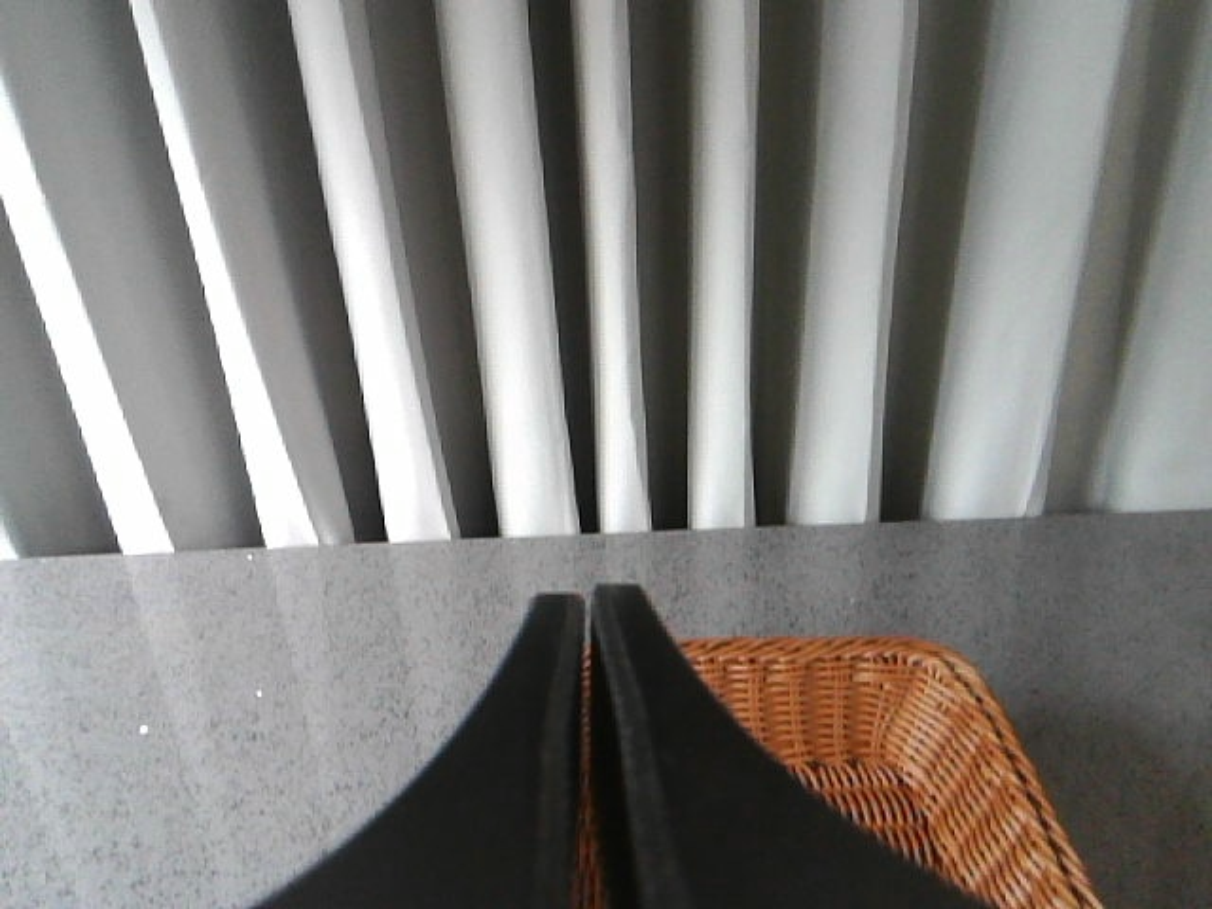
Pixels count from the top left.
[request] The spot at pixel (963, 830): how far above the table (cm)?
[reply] around 3.7cm
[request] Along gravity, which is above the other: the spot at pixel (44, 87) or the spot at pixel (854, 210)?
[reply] the spot at pixel (44, 87)
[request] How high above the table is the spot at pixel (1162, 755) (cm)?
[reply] around 0.0cm
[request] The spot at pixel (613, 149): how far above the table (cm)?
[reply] around 29.4cm
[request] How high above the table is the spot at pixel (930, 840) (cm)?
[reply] around 1.8cm
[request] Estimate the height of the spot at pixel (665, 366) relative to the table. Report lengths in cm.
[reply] around 13.0cm
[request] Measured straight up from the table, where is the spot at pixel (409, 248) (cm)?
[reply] around 23.2cm
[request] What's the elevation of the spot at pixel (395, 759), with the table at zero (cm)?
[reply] around 0.0cm
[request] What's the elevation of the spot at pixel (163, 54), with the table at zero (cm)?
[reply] around 36.4cm
